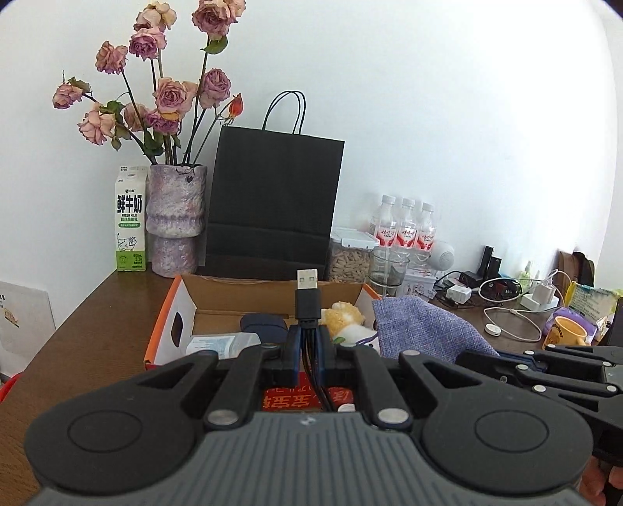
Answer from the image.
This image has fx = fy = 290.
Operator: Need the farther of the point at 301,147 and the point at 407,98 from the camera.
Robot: the point at 407,98
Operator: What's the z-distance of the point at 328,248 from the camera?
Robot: 623 mm
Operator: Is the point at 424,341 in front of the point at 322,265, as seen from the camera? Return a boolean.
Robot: true
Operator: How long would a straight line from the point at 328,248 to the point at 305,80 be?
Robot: 406 mm
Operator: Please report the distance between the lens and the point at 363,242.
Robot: 628 mm
